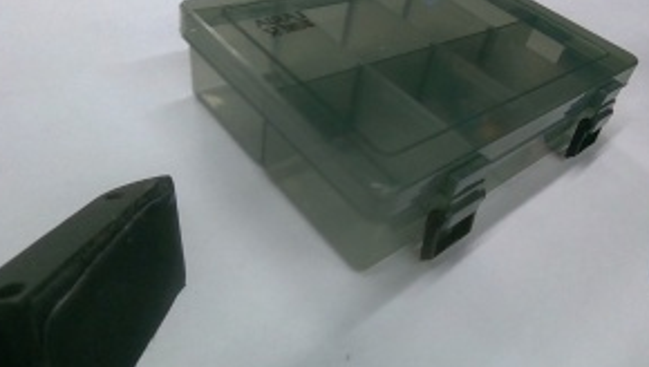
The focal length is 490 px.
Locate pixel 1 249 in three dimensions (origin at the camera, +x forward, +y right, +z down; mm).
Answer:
(171, -106, 21)

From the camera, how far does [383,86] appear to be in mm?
192

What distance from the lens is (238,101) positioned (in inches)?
8.01

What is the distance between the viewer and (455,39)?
0.234m

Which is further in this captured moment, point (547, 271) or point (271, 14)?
point (271, 14)

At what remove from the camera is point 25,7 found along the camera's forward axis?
274 millimetres

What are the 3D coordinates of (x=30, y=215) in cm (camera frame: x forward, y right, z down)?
(18.1, -10.3, 1.1)

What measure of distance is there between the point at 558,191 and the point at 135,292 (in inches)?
8.24

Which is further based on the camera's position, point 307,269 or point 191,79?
point 191,79

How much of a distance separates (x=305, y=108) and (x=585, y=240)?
0.138 metres

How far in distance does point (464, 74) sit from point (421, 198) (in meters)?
0.075

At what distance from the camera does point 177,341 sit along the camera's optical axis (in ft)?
0.509

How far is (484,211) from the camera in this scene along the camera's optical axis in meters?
0.213

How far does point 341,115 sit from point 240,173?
2.28 inches

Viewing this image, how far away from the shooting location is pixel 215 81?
21.3 centimetres

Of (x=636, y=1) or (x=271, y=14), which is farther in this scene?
(x=636, y=1)

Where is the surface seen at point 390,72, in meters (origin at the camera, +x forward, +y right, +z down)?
(0.209, 0.029, -0.049)

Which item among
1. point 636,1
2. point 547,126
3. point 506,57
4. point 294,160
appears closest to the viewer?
point 294,160

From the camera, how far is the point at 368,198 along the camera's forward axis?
0.150 m

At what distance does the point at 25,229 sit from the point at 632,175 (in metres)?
0.278

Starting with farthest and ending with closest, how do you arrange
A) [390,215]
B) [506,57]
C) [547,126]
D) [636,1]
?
[636,1]
[506,57]
[547,126]
[390,215]

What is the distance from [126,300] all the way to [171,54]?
214 mm

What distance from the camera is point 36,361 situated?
0.058 meters
